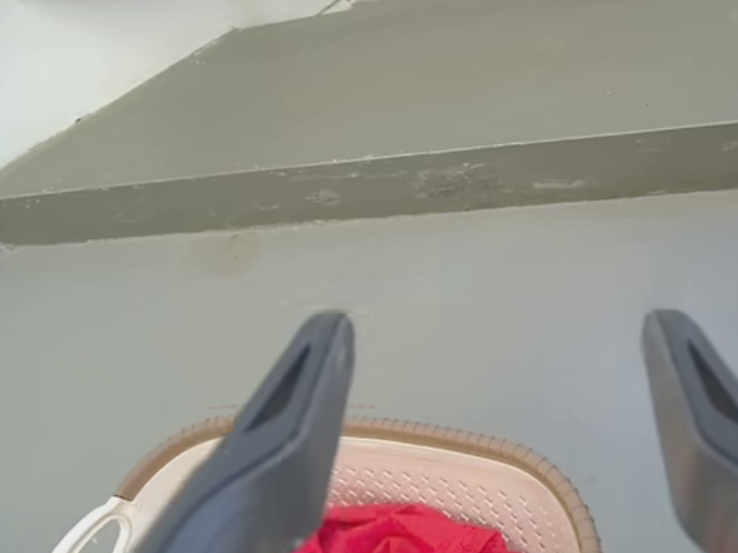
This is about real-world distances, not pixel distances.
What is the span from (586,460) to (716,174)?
0.849ft

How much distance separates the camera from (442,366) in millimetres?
568

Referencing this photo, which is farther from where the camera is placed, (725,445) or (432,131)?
(432,131)

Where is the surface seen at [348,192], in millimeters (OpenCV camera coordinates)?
(-16, -78, 685)

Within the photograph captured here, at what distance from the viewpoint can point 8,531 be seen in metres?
0.642

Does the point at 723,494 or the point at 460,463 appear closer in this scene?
the point at 723,494

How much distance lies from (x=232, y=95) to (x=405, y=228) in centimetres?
25.8

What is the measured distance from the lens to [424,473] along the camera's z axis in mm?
413

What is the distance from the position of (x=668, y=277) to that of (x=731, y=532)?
50.3cm

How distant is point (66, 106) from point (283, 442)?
86.8 centimetres

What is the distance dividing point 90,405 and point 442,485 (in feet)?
1.324

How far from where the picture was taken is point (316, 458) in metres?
0.090

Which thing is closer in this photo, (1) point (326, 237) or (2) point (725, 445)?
(2) point (725, 445)

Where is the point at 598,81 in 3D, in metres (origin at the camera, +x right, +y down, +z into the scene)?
(0.197, -0.168, 0.599)

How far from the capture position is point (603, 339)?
0.526 meters

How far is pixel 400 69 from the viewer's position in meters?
0.718

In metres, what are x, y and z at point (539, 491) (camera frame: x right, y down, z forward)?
(0.086, 0.108, 0.356)

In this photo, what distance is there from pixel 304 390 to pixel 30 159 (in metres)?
0.860

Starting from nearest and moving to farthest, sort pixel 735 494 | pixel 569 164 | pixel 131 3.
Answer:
pixel 735 494, pixel 569 164, pixel 131 3

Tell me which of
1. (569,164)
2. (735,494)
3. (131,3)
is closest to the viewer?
(735,494)

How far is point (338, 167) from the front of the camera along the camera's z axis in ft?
2.176

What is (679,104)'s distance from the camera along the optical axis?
546mm

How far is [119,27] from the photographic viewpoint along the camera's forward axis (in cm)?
83.6
